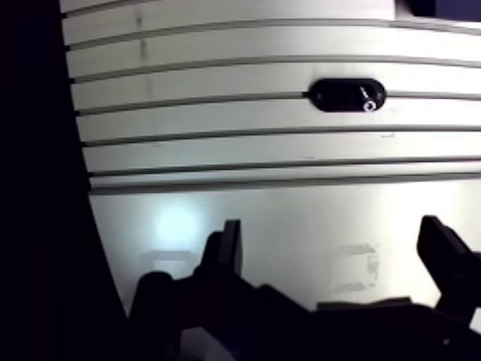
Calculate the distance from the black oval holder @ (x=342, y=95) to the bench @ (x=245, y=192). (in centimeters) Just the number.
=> 19.5
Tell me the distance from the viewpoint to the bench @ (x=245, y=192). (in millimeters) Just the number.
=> 535
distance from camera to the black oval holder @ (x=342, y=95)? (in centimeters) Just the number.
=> 47.4
